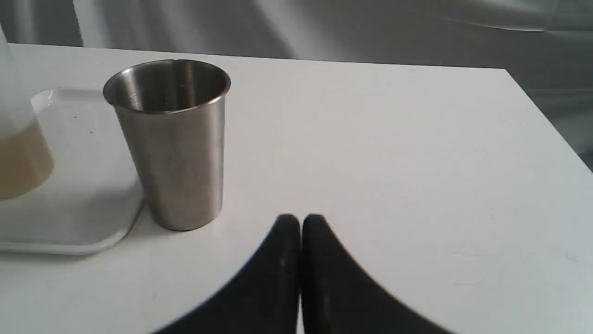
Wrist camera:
Okay, the spot at pixel (477, 60) versus the spot at pixel (13, 151): which one's closer to the camera?
Answer:
the spot at pixel (13, 151)
Which is nearer to us in this shot, the spot at pixel (480, 163) or the spot at pixel (49, 156)?
Answer:
the spot at pixel (49, 156)
what is distance of the spot at pixel (258, 51) to the camera
Answer:
around 121.2 cm
From the camera's point of view, which is nearer: the spot at pixel (177, 98) or the spot at pixel (370, 77)?
Answer:
the spot at pixel (177, 98)
